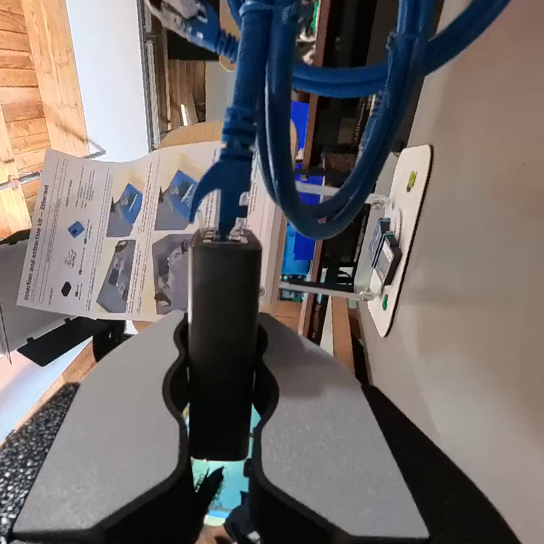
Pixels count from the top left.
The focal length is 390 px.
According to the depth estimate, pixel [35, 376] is 241.0 cm from the camera.
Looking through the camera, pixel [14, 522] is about 5.1 cm away.
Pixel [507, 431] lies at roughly 22.4 cm from the camera.
